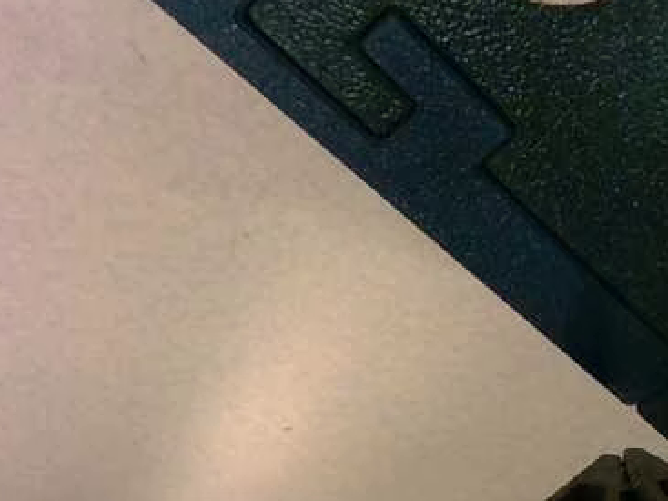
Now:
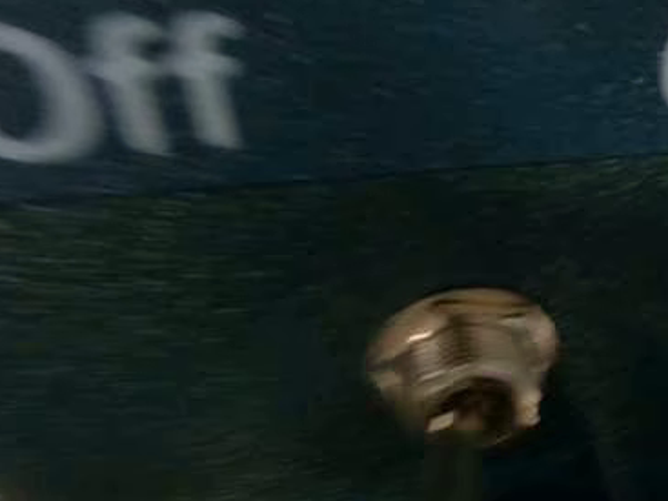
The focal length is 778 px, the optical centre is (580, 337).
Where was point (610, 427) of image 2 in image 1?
moved
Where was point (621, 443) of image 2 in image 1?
moved
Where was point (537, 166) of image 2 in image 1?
moved
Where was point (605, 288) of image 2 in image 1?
moved
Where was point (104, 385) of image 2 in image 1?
out of view
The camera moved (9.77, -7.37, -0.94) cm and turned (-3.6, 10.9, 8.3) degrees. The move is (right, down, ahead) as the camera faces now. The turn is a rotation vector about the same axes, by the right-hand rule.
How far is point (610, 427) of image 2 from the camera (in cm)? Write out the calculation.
In image 1: it moved, so can't triangulate
Depth by eye ≈ 8.8 cm
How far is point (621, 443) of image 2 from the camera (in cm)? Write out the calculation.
In image 1: it moved, so can't triangulate
Depth by eye ≈ 8.9 cm
